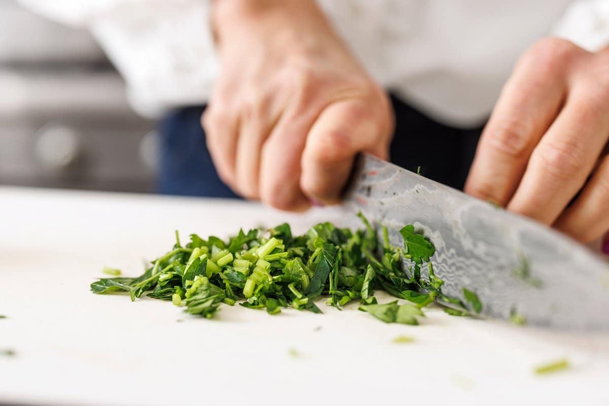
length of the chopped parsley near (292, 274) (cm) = 16.0
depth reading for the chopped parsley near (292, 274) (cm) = 37.6
